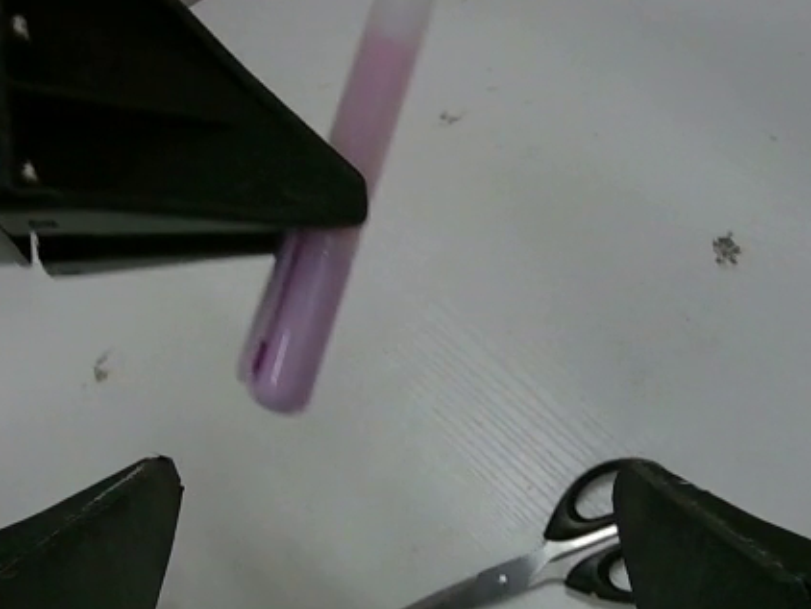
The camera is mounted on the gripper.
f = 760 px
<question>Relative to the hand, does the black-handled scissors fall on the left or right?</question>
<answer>Hmm, right.</answer>
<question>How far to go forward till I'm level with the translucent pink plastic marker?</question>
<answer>Still 48 millimetres.</answer>
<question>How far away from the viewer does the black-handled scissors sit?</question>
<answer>I'd say 327 millimetres.</answer>
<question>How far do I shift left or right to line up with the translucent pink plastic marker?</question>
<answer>24 millimetres to the left or so.</answer>
